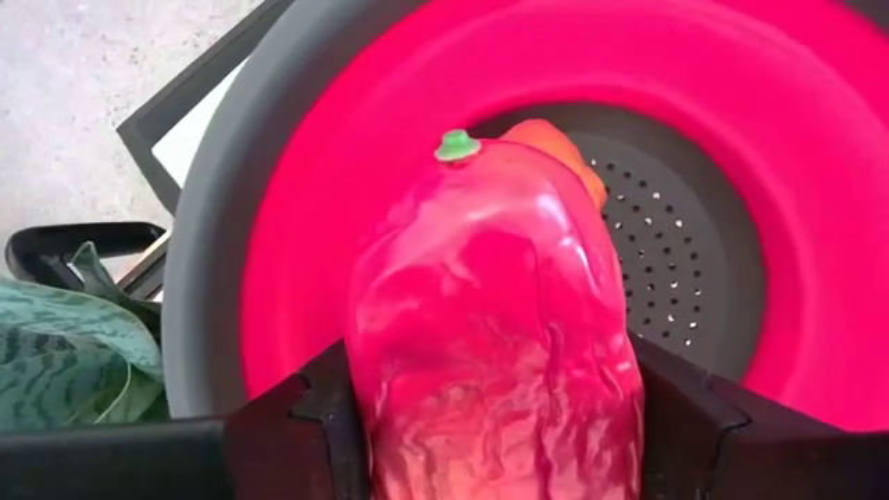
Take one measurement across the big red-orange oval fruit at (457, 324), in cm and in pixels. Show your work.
Real size ≈ 4.6 cm
Edges: (344, 339), (626, 304)
Apparent size = √((626 - 344)² + (339 - 304)²) = 284 px
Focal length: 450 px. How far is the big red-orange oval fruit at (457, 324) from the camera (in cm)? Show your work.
Distance = focal length × real size / apparent size = 450 × 4.6 / 284 = 7.3 cm
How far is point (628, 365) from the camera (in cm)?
7.2
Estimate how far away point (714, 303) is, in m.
0.164
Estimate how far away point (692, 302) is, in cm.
16.5
